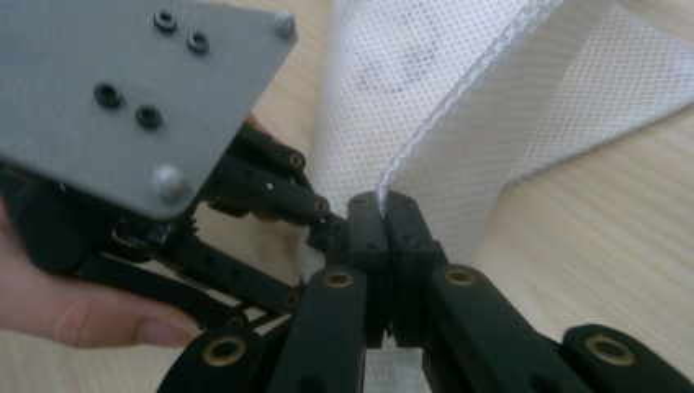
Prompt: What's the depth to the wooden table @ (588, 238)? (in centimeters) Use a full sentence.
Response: The wooden table @ (588, 238) has a depth from the camera of 15.4 centimeters.

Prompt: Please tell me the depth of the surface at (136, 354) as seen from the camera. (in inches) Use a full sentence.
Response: The camera sees the surface at (136, 354) at a depth of 7.5 inches.

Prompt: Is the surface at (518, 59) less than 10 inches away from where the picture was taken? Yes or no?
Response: yes

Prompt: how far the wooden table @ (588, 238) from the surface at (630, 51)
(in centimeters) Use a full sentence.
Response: Measured point to point, the wooden table @ (588, 238) and the surface at (630, 51) are 10.0 centimeters apart.

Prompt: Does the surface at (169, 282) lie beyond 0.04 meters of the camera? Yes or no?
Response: yes

